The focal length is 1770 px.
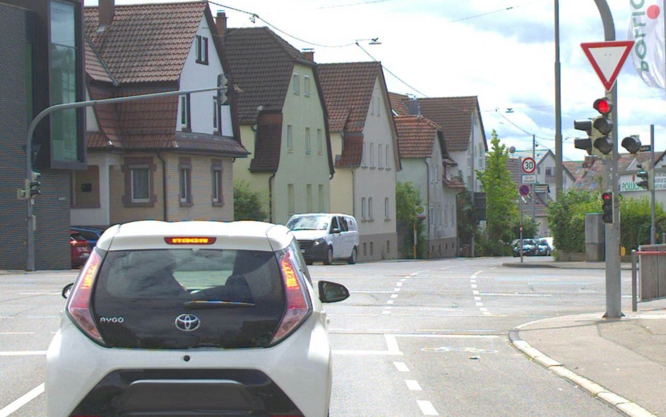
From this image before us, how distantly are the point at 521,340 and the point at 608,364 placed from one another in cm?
408

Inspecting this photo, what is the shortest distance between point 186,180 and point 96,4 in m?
10.3

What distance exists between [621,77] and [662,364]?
28.4 ft

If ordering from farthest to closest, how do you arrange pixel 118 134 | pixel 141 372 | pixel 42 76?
pixel 118 134, pixel 42 76, pixel 141 372

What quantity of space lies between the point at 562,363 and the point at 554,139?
43.5m

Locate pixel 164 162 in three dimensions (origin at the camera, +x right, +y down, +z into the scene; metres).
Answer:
(-6.86, -1.86, 72.10)

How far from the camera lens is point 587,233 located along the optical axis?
199 ft

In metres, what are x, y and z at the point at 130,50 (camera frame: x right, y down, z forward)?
(-8.50, -6.54, 74.37)

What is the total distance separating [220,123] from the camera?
248ft

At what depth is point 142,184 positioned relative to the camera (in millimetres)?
72325

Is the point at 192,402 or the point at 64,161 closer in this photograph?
the point at 192,402

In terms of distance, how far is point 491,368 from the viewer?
60.4 ft

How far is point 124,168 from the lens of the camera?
71.3 meters

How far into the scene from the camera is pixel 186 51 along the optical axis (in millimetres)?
73415

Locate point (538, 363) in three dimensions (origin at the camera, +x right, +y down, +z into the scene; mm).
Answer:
(2228, 1661, 19059)

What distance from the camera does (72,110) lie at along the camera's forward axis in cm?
5719

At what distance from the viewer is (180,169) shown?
236 ft

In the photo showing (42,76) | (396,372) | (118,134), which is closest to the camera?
(396,372)

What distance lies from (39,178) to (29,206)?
1404mm

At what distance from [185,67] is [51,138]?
1214 cm

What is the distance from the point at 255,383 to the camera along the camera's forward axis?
9.44 m

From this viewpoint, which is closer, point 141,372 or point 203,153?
point 141,372

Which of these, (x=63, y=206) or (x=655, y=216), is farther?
(x=63, y=206)
